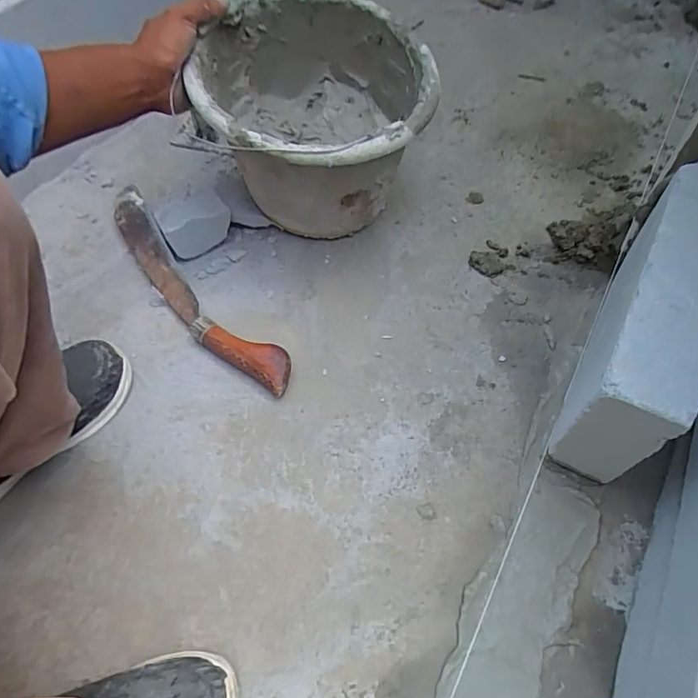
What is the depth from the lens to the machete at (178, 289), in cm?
63.0
